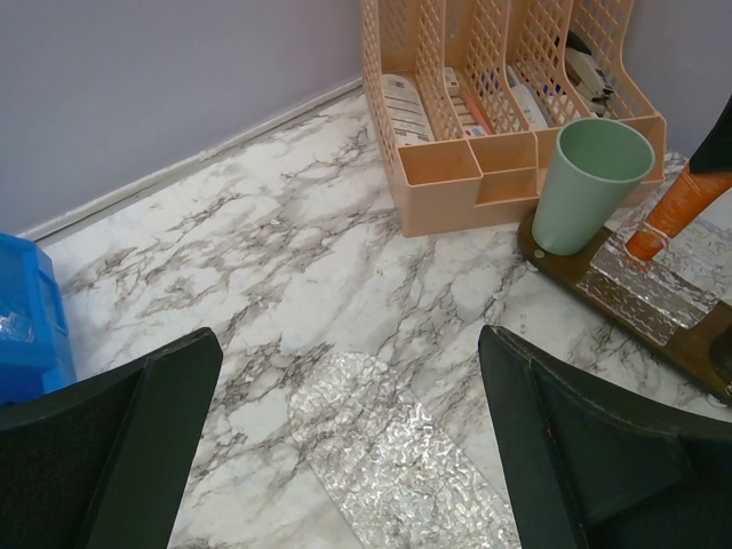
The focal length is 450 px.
Placing a thin print of this photo face up on a lightbox and looking down, which side would the orange tube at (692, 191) appear on: left or right?
Answer:
Right
Were the orange tube exchanged with an item placed at the very middle of the picture, in which direction, right or left, would the orange tube be carried?
Answer:
Left
Pushing the blue bin at (37, 365) rightward: does that bring it nearer the image centre?
Answer:
Yes
